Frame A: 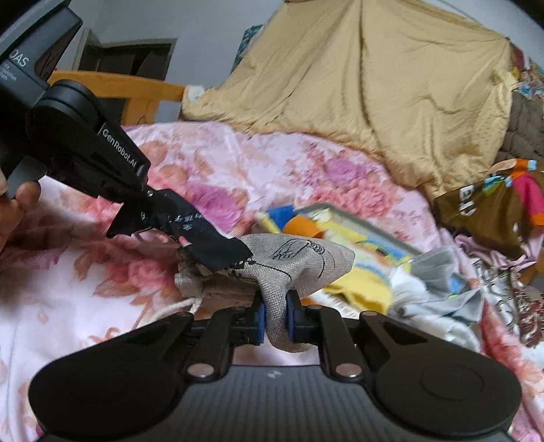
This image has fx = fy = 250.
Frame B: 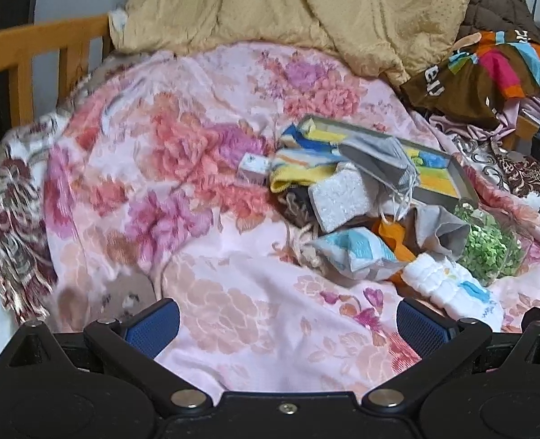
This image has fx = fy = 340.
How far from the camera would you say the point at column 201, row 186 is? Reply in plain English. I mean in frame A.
About 0.376 m.

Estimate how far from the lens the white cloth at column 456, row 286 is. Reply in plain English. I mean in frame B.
The camera is 0.306 m from the white cloth at column 456, row 286.

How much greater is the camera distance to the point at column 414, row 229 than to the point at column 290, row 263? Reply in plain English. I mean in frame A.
Something like 0.457 m.

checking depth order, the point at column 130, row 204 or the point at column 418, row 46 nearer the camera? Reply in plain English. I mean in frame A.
The point at column 130, row 204 is closest.

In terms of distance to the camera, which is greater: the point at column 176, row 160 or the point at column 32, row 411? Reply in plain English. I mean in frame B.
The point at column 176, row 160 is the farther one.

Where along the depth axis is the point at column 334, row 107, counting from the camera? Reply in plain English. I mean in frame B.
I'd say 0.859 m.

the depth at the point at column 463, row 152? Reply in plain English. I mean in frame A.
Roughly 0.669 m.

